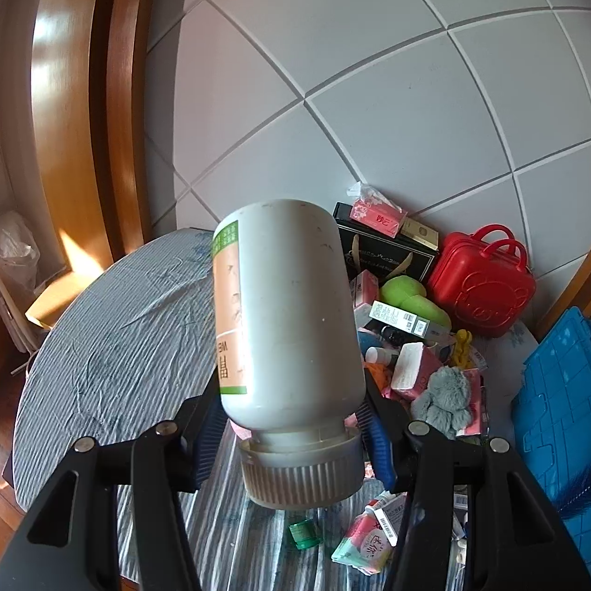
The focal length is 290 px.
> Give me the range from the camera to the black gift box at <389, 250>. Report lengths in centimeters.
I'd say 65.6 centimeters.
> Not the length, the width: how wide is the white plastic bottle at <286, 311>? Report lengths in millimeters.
Around 47 millimeters, I'd say.
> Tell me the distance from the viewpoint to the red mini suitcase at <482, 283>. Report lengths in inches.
Roughly 22.6 inches.
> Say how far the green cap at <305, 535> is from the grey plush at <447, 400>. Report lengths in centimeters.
Looks like 29.3 centimeters.
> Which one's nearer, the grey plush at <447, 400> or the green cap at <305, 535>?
the green cap
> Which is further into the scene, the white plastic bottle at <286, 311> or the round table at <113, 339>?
The farther one is the round table.
